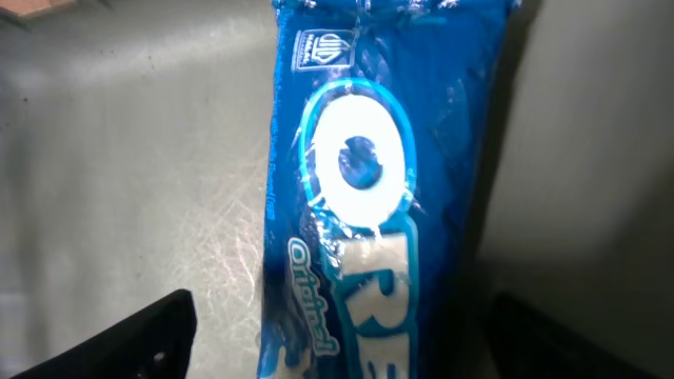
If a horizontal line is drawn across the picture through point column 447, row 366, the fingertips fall above it.
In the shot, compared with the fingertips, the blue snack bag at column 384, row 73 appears higher.
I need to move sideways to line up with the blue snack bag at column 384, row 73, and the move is 1.0 cm right.
